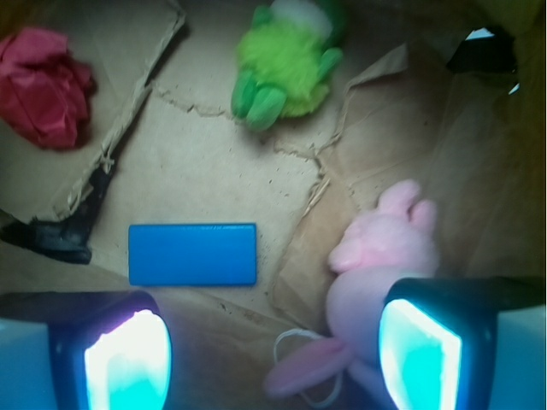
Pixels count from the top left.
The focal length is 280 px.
Q: From the camera, how far is the pink bunny, in cm? No need to be exact. Return JSON.
A: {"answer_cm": 12}
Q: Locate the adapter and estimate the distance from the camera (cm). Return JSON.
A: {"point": null, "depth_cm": null}
